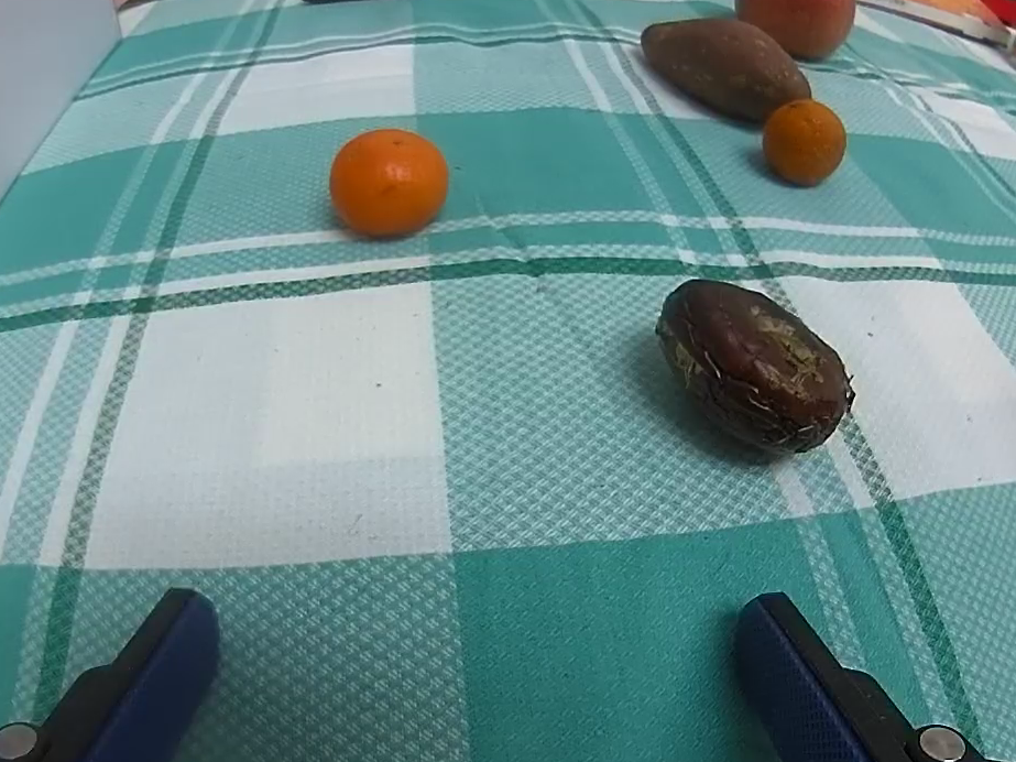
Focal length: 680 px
**Question:** I'd like to know the width of the orange fruit at pixel (385, 178). Answer in mm.
**Answer:** around 32 mm

**Question:** What is the distance between the camera and the brown fruit at pixel (734, 68), in mm?
**Answer:** around 223 mm

**Question:** Work out how far the orange fruit at pixel (385, 178) is from the camera's viewpoint. Answer in mm.
**Answer:** around 172 mm

